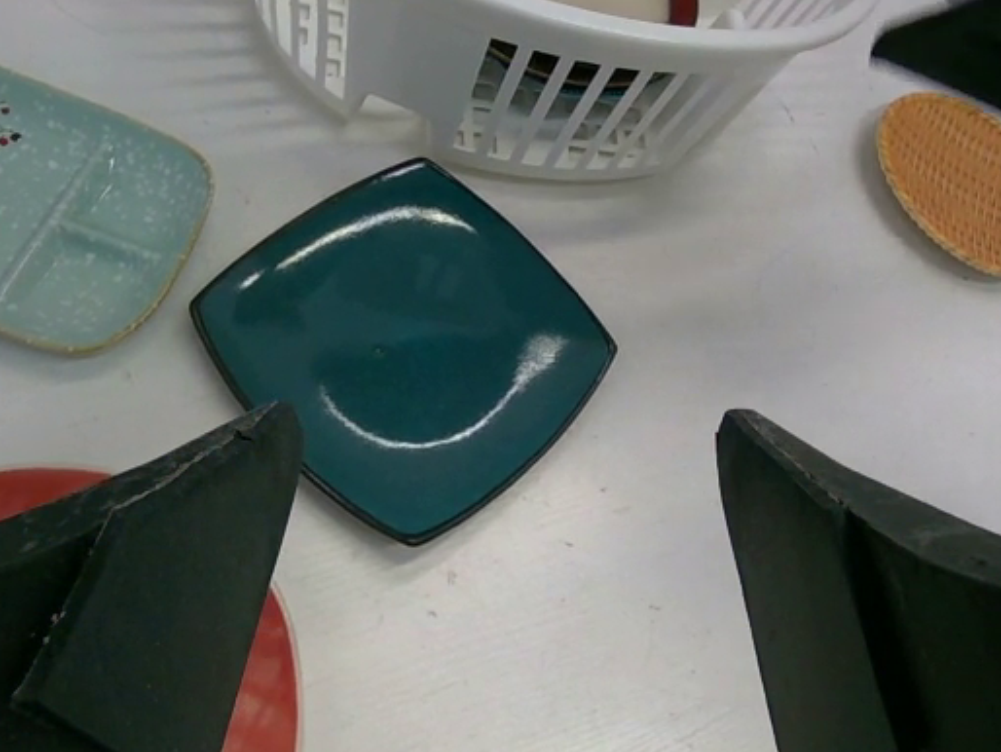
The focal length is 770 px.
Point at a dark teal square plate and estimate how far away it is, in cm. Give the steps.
Pixel: (433, 351)
Endpoints: (294, 221), (521, 472)
Apparent size = sqrt((521 - 294)^2 + (472 - 221)^2) = 338 px
True size ≈ 18.3 cm
Distance = focal length * true size / apparent size = 770 * 18.3 / 338 = 41.7 cm
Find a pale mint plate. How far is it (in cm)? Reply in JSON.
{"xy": [65, 209], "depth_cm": 39.4}
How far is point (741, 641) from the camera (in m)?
0.412
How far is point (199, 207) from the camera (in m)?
0.411
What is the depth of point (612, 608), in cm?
40.0
